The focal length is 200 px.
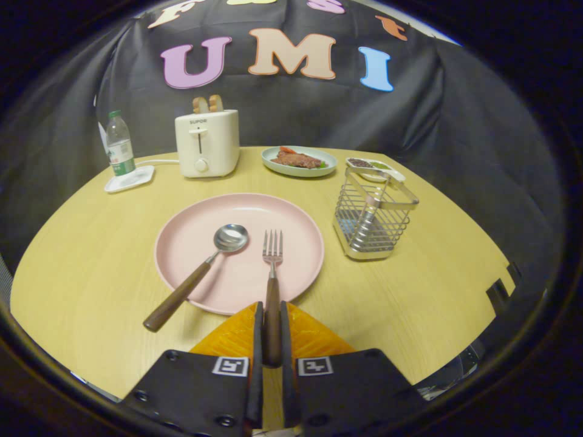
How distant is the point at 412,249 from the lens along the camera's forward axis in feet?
0.905

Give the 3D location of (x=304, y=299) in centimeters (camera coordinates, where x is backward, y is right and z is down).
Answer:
(-19.3, 1.5, 9.7)

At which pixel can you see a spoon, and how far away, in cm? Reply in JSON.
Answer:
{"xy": [198, 273], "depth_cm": 16.6}

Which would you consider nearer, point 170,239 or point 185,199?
point 170,239

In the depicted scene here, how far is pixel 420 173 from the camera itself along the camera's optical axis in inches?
35.29

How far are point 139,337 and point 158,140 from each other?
0.850m

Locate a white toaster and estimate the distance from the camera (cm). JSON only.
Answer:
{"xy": [206, 142], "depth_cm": 34.9}

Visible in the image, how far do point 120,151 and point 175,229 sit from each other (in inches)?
12.06

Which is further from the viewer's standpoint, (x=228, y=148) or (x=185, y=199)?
(x=228, y=148)

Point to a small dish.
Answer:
[373, 165]

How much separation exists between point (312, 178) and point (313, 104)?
0.470 metres

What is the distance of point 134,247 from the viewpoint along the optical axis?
0.722 feet

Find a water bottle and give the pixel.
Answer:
(119,145)

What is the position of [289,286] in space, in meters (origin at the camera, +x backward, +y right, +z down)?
(-0.196, -0.001, 0.080)

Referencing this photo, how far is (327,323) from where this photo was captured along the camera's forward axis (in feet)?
0.553

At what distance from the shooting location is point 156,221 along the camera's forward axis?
0.274 m

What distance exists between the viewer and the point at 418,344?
13.7 centimetres

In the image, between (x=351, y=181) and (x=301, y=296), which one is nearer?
(x=301, y=296)

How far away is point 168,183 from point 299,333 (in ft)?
1.446

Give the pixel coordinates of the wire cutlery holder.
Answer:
(373, 215)

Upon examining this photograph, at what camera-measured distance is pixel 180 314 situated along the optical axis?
0.509 ft

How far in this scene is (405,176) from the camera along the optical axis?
0.591 meters

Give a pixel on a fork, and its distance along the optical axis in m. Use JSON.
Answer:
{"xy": [271, 255], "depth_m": 0.231}
